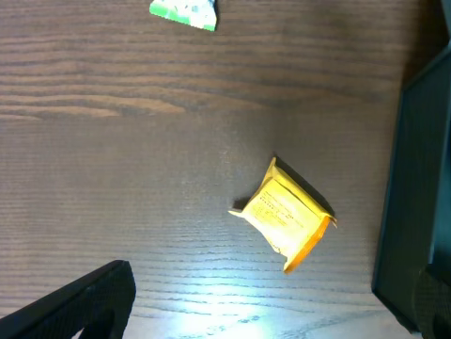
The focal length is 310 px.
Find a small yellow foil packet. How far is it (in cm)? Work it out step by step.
Pixel: (283, 212)
Edge pixels: (256, 191), (312, 248)
Apparent span = sqrt((312 - 256)**2 + (248 - 191)**2) = 80 px
Real span ~ 6.4 cm
Distance from the camera = focal length * real span / apparent span = 310 * 6.4 / 80 = 24.8 cm
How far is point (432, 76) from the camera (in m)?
0.221
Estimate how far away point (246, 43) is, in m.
0.282
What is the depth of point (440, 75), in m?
0.210
